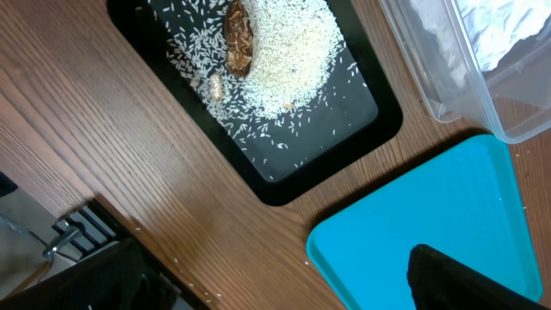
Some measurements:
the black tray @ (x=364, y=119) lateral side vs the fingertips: right
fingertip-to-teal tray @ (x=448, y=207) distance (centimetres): 40.7
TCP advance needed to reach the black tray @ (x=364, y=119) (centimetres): 25.3
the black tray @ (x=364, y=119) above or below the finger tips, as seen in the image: above
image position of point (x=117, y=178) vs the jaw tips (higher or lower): higher
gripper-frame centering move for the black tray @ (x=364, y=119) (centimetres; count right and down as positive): (10.7, 3.7)
